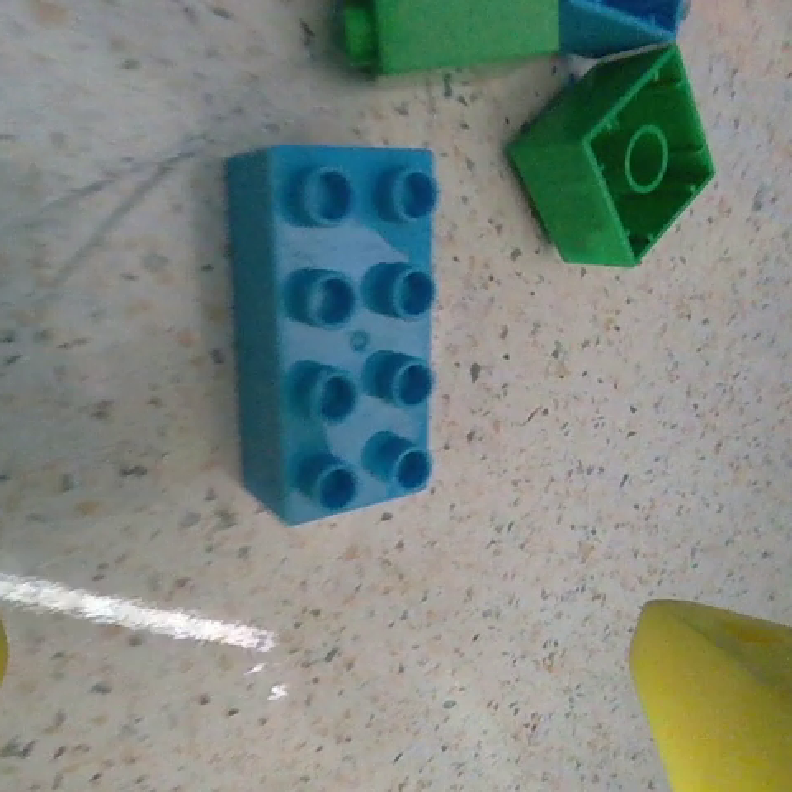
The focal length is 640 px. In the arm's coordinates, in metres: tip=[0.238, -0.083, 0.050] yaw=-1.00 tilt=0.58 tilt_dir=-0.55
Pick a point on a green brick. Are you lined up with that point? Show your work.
Green brick: pixel (612, 160)
Spot straight below the gripper: (212, 527)
Offset right in the picture ≈ 0.081 m
Offset up in the picture ≈ 0.071 m
Picture right, in the arm's axes = (cos(yaw), sin(yaw)) = (cos(-1.00), sin(-1.00)) = (0.540, -0.841)
Picture up, in the arm's axes = (-sin(yaw), cos(yaw)) = (0.841, 0.540)
Move = offset right × picture right + offset up × picture up = 0.081 × (0.540, -0.841) + 0.071 × (0.841, 0.540) = (0.103, -0.030) m
Target = tip + move = (0.238, -0.083) + (0.103, -0.030) = (0.341, -0.113) m
Length of the move = √(0.103² + (-0.030)²) = 0.107 m
Lined up (within 0.02 m)? 0.107 ≥ 0.02, so no
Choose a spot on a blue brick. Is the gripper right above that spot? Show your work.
Blue brick: pixel (330, 223)
Spot straight below the gripper: (212, 527)
Offset right in the picture ≈ 0.012 m
Offset up in the picture ≈ 0.058 m
Picture right, in the arm's axes = (cos(yaw), sin(yaw)) = (cos(-1.00), sin(-1.00)) = (0.540, -0.841)
Picture up, in the arm's axes = (-sin(yaw), cos(yaw)) = (0.841, 0.540)
Move = offset right × picture right + offset up × picture up = 0.012 × (0.540, -0.841) + 0.058 × (0.841, 0.540) = (0.055, 0.021) m
Target = tip + move = (0.238, -0.083) + (0.055, 0.021) = (0.293, -0.062) m
Length of the move = √(0.055² + 0.021²) = 0.059 m
Lined up (within 0.02 m)? 0.059 ≥ 0.02, so no
